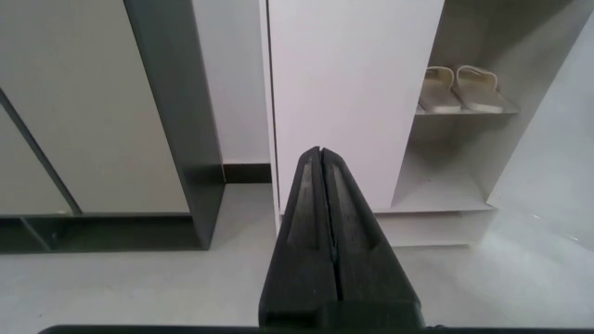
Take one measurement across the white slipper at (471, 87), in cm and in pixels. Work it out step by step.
Physical span ≈ 8.2 cm
Edges: (454, 86), (495, 90)
Span in pixels = sqrt((495 - 454)^2 + (90 - 86)^2) = 41 px
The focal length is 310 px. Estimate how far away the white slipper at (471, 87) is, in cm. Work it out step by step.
Depth = focal length * physical span / span in pixels = 310 * 8.2 / 41 = 62.0 cm
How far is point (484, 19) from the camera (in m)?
0.67
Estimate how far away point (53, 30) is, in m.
0.43
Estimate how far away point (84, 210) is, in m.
0.66
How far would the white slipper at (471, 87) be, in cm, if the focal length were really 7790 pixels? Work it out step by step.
Depth = focal length * physical span / span in pixels = 7790 * 8.2 / 41 = 1558.0 cm
